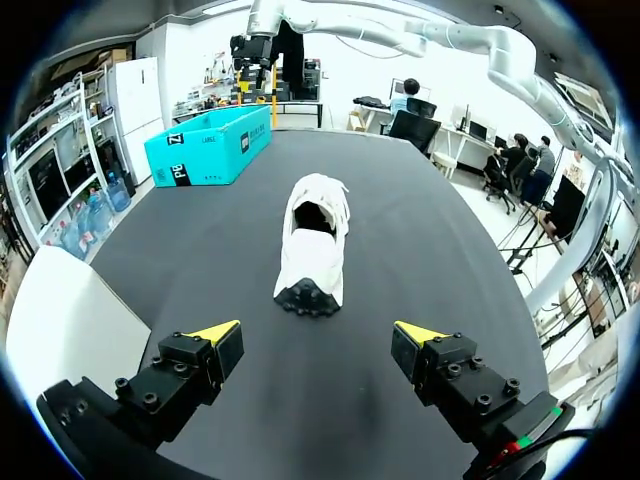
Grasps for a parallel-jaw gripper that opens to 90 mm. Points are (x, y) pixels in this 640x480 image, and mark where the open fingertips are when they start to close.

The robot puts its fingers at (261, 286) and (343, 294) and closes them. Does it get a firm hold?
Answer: No

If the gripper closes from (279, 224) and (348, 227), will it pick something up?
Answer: Yes

